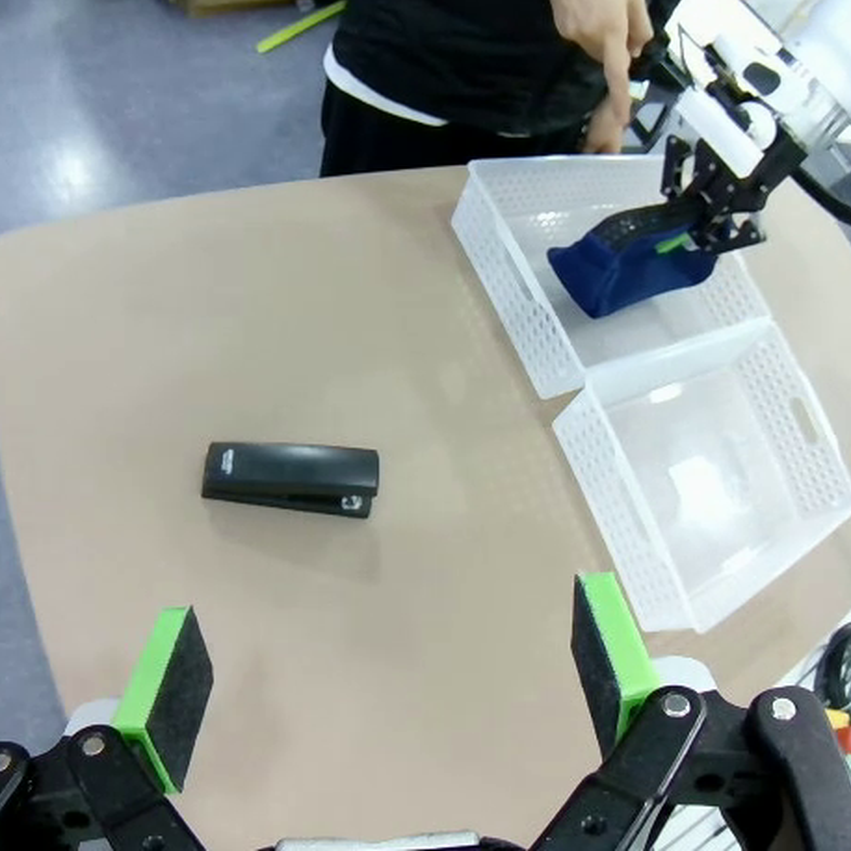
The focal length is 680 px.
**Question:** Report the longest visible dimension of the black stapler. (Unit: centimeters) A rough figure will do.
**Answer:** 11

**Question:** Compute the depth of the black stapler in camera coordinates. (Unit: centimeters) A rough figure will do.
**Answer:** 43

